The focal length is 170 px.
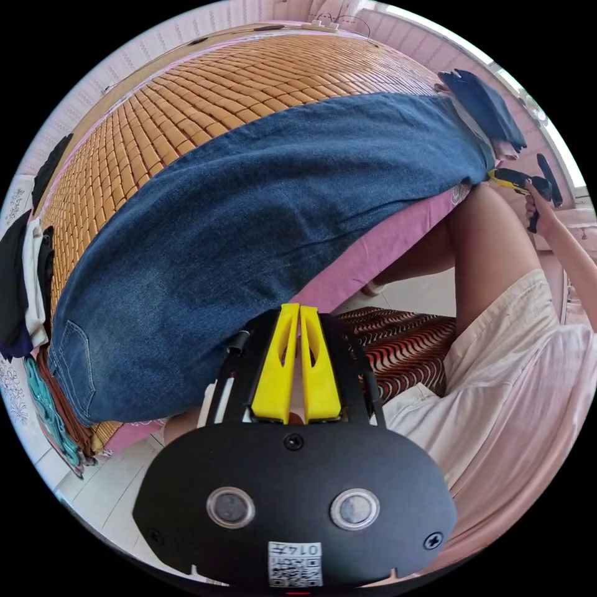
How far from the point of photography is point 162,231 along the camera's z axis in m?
0.135

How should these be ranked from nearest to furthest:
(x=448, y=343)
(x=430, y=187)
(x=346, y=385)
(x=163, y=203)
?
1. (x=346, y=385)
2. (x=163, y=203)
3. (x=430, y=187)
4. (x=448, y=343)

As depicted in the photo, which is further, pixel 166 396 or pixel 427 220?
pixel 427 220

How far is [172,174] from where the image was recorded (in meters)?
0.127

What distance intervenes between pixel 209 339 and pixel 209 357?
1.7 centimetres

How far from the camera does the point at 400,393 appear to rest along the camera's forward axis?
0.207m

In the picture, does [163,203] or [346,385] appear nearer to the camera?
[346,385]

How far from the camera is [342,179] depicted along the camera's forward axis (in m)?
0.152

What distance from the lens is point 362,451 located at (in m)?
0.042

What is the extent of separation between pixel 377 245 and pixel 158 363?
0.266m

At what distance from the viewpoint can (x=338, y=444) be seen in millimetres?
44

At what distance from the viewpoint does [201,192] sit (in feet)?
0.435

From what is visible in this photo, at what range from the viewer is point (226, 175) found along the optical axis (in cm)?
13.2

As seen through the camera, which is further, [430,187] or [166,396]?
[430,187]

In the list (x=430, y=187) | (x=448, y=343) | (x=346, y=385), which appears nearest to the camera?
(x=346, y=385)

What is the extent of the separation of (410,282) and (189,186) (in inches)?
40.55

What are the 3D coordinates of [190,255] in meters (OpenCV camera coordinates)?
(-0.103, -0.046, 0.144)

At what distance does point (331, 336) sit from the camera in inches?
3.72

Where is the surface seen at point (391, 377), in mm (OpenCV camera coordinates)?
(140, 110, 230)

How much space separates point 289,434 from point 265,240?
0.145 meters

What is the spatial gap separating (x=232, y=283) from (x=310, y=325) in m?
0.088

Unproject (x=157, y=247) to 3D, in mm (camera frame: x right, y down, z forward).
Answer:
(-143, -58, 137)

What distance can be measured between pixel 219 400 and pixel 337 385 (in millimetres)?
51
